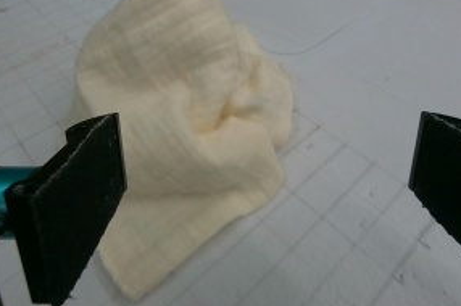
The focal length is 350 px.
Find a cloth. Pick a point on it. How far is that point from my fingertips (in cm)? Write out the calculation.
Where the fingertips would meet: pixel (257, 137), depth ≈ 11.2 cm
Cloth: pixel (187, 110), depth ≈ 17.6 cm
Forward = object depth - fingertip depth = 17.6 - 11.2 = 6.4 cm
Right of the fingertips ≈ -3.0 cm
Down from the fingertips ≈ -1.0 cm
Straight-line distance = sqrt(forward^2 + right^2 + down^2) = sqrt(6.4^2 + (-3.0)^2 + (-1.0)^2) = 7.1 cm
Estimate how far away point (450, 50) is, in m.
0.27
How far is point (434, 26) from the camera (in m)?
0.29
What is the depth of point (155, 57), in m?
0.17
